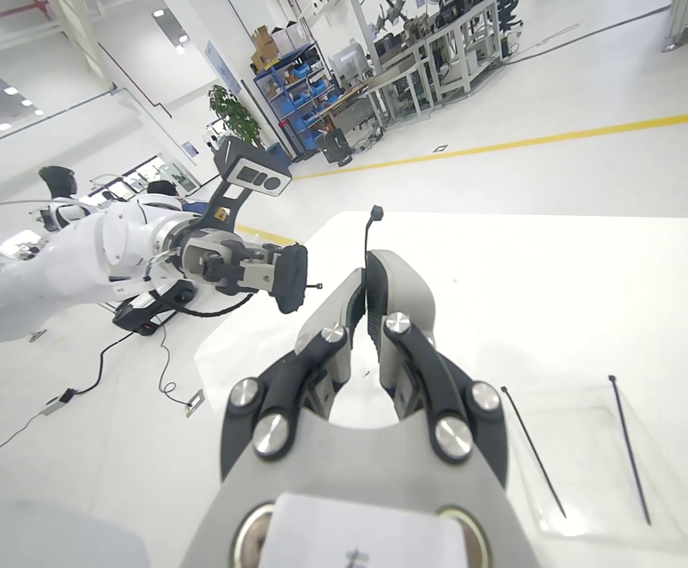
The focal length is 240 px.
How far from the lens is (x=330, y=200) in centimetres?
288.4

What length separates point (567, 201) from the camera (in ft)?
4.18

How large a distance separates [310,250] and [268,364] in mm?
352

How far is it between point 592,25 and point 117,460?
19.616ft

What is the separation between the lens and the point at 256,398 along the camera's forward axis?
6.6 cm

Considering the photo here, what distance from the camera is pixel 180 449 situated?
1.33m

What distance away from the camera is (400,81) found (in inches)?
136.97

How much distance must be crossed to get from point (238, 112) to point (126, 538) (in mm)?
5739

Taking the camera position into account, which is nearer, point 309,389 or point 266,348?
point 309,389

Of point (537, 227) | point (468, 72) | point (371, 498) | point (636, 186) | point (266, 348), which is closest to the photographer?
point (371, 498)

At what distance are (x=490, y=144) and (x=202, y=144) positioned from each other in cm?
616.4

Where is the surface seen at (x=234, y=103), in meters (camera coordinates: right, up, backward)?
(-2.418, 3.011, -4.436)

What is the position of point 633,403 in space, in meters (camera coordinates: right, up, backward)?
(0.246, -0.126, -0.219)

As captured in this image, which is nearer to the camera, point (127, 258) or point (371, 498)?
point (371, 498)

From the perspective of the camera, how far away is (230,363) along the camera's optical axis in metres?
0.52

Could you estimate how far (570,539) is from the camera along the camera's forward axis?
18.2cm

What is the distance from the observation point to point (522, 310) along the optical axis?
12.69 inches

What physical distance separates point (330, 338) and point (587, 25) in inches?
191.16

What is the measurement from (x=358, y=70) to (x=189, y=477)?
4.64 metres

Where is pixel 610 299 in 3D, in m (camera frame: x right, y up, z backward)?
(0.292, -0.040, -0.285)

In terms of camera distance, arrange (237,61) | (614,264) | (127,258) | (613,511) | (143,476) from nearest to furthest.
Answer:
(613,511)
(127,258)
(614,264)
(143,476)
(237,61)

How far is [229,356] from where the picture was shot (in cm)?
53.7
